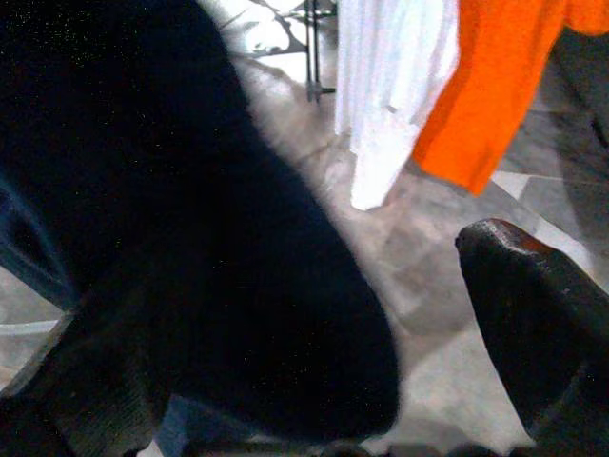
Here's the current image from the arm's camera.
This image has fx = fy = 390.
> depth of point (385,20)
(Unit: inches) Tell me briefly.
I'd say 24.7 inches.
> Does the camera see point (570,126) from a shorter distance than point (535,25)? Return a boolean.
False
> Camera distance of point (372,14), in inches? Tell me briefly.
Roughly 25.0 inches from the viewpoint.
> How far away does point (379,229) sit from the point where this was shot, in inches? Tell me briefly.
About 35.8 inches.
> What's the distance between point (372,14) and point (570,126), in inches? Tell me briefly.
27.9 inches or so.
